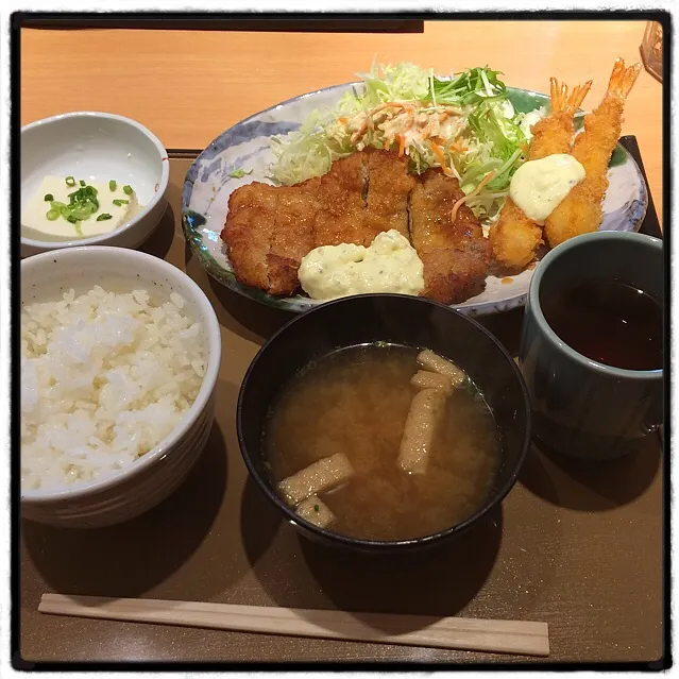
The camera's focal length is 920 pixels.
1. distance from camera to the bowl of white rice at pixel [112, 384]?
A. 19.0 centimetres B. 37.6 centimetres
B
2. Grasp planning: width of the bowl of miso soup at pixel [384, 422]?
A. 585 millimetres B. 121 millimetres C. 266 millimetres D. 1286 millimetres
B
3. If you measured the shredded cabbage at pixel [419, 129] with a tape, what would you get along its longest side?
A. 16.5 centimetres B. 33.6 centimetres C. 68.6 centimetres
A
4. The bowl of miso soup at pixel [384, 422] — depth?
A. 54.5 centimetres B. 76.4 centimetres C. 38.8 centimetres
C
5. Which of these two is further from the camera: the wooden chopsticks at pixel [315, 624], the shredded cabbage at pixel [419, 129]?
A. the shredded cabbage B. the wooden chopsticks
A
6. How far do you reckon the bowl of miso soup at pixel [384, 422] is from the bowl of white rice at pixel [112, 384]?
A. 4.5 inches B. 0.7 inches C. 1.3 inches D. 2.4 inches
A
